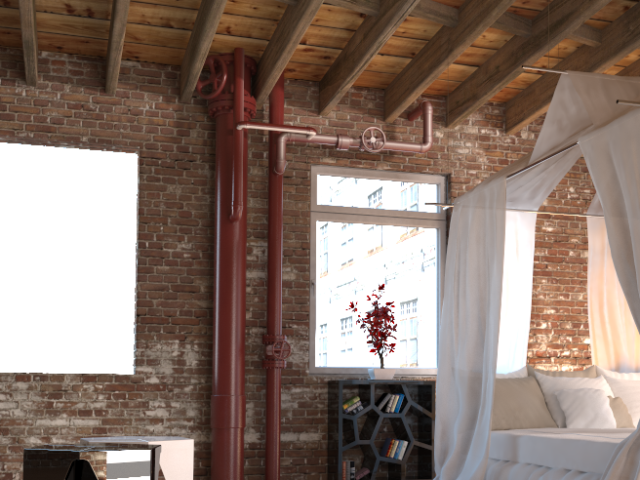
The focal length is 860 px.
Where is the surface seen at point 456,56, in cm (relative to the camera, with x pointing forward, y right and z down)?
(641, 97, -131)

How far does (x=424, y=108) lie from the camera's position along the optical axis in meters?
7.35

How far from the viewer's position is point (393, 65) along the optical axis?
722 centimetres

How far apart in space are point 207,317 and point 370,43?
8.00ft

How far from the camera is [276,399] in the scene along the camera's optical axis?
6.70m

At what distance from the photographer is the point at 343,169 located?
7540 mm

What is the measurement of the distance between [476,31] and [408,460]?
11.4 ft

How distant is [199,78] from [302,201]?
1.28 meters

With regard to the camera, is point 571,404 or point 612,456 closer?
point 612,456

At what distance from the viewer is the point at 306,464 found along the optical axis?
693cm

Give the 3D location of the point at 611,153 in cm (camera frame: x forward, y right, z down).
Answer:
(451, 149, -44)

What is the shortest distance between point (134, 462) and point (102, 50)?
4.23 m

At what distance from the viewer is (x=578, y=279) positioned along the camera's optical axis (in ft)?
26.1

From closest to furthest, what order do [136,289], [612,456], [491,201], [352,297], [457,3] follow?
[612,456] → [491,201] → [457,3] → [136,289] → [352,297]

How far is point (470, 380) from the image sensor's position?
5697 millimetres

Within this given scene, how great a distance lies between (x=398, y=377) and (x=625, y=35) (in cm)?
315

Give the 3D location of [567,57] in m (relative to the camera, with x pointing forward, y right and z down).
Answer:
(7.08, 1.96, -1.44)

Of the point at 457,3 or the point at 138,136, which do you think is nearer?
the point at 457,3

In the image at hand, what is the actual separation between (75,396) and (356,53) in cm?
334

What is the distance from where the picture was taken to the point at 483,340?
5.70 meters

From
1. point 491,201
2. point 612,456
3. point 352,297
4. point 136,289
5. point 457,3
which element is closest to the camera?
point 612,456

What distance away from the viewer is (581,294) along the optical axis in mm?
7936

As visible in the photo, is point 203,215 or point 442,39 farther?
point 203,215
